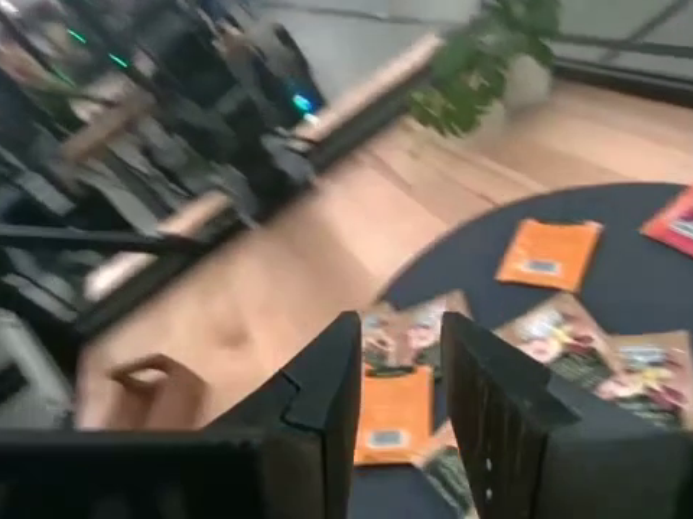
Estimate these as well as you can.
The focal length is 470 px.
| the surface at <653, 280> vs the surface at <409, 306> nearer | The surface at <653, 280>. |
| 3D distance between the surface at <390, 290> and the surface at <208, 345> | 22.2 cm. |
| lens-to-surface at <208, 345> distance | 53.4 cm. |
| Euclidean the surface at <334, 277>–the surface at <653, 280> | 29.7 cm. |
